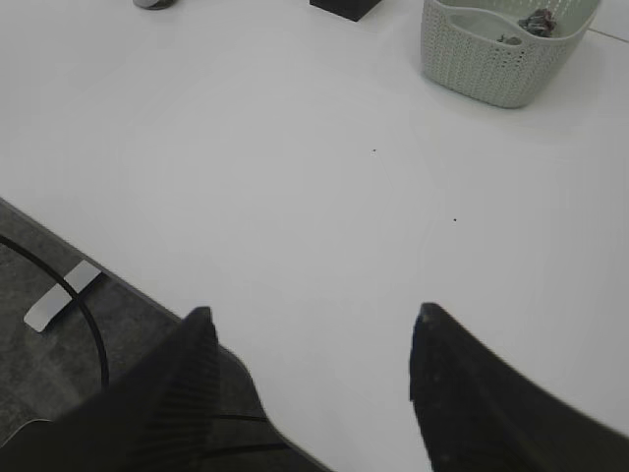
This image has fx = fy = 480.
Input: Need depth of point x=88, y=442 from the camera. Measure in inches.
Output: around 2.6 in
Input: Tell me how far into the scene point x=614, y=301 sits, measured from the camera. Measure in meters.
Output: around 0.368 m
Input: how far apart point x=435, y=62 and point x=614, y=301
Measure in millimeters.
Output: around 278 mm
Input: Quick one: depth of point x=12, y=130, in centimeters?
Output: around 46.1 cm
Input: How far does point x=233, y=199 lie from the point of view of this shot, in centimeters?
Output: around 41.8 cm
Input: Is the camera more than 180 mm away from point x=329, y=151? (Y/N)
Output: Y
